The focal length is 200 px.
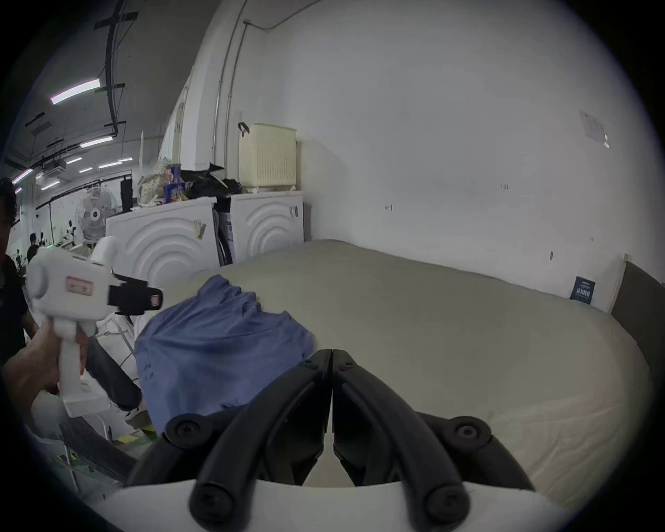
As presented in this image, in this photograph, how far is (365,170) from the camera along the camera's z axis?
3.665 feet

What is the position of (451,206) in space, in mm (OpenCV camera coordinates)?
(613, -309, 871)

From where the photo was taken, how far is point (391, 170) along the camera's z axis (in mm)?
1017

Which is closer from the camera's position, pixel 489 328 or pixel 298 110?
pixel 489 328

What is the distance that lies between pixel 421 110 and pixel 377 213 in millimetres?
682

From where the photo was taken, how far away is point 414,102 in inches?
30.94

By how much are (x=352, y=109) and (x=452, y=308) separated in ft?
4.202

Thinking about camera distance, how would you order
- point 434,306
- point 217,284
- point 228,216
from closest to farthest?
point 434,306
point 217,284
point 228,216

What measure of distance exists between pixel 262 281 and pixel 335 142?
105.9cm

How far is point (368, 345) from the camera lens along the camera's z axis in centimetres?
40.9

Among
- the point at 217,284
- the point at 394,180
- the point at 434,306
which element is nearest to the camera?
the point at 434,306

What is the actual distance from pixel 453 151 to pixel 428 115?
247 millimetres

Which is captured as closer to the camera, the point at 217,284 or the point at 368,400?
the point at 368,400

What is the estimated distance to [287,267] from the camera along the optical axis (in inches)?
33.08

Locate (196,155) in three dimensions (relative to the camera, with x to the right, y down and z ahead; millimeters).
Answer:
(-1200, -980, 1291)

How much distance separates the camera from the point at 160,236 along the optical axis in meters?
0.650

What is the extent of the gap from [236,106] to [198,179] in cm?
120.2

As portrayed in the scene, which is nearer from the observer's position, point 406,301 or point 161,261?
point 406,301

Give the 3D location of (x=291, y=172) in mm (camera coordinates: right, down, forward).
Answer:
(-299, -693, 1326)

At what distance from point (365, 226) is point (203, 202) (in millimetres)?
946

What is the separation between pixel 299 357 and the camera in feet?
1.213

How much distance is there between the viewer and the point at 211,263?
35.11 inches

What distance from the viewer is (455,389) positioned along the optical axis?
0.890ft
